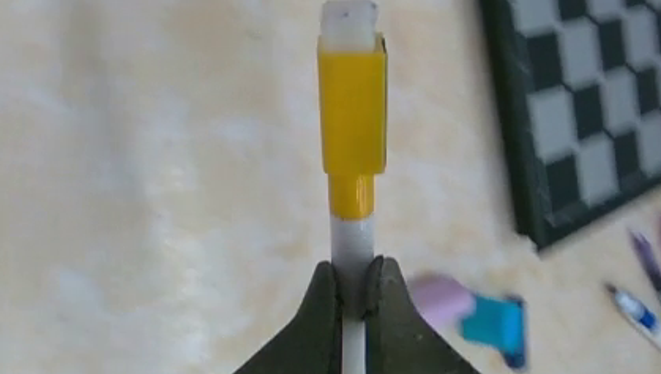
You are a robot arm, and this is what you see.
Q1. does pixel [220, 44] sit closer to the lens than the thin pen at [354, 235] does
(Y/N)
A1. N.

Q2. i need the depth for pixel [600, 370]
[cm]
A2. It's 45.0 centimetres away.

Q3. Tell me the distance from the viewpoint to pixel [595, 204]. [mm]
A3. That's 410 millimetres.

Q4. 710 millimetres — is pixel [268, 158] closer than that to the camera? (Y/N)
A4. Y.

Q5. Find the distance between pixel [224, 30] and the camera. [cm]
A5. Depth: 28.6 centimetres.

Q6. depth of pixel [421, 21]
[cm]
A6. I'd say 35.1 centimetres.

